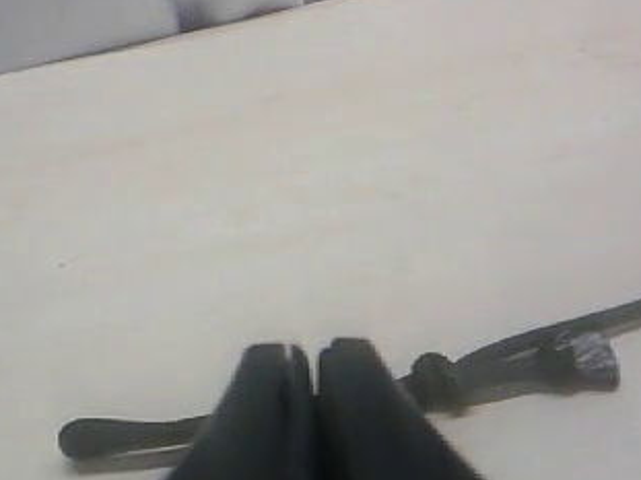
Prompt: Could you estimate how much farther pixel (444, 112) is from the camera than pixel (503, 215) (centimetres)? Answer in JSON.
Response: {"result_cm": 8.1}

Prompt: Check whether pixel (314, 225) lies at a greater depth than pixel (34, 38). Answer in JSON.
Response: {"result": false}

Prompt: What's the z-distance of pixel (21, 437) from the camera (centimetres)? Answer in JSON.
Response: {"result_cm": 39.6}

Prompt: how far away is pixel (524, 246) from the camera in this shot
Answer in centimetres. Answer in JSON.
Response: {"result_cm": 43.3}

